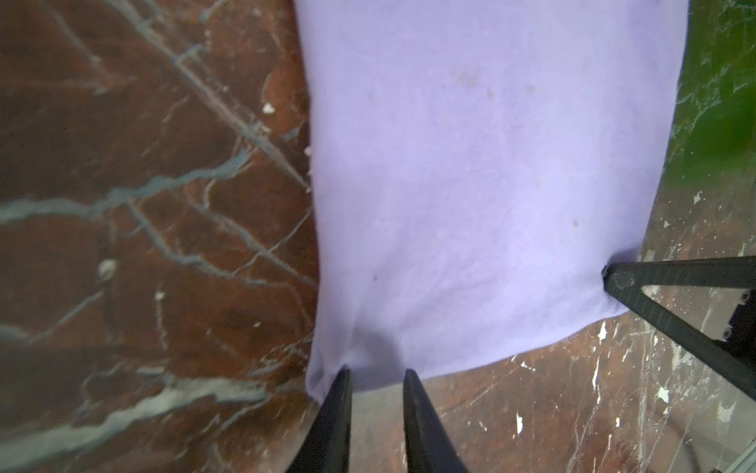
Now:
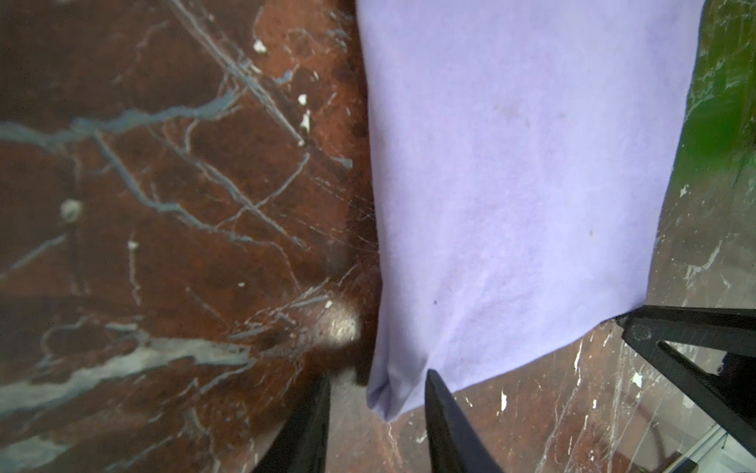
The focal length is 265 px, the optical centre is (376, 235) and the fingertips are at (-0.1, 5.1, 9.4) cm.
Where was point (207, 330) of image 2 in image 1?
[226, 369]
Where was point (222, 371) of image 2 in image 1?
[241, 407]
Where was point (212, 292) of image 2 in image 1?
[230, 334]
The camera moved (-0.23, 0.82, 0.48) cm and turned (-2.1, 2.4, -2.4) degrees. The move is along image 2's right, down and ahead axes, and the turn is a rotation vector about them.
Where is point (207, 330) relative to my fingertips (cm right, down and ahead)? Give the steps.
Match in image 1: (226, 369)
Lens distortion: small, but non-square pixels can throw off triangulation
Depth ~ 7.8 cm
Right of the camera ~ -5.0 cm
Down from the camera ~ 2.6 cm
Offset = (right, down, depth) - fingertips = (-5.0, 2.6, 7.8) - (-0.1, 5.1, 9.4) = (-4.9, -2.5, -1.6) cm
Between the fingers? no
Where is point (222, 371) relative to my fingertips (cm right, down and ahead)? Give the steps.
Match in image 1: (241, 407)
Lens distortion: small, but non-square pixels can throw off triangulation
Depth ~ 8.1 cm
Right of the camera ~ -4.7 cm
Down from the camera ~ 3.9 cm
Offset = (right, down, depth) - fingertips = (-4.7, 3.9, 8.1) - (-0.1, 5.1, 9.4) = (-4.6, -1.2, -1.3) cm
Between the fingers? maybe
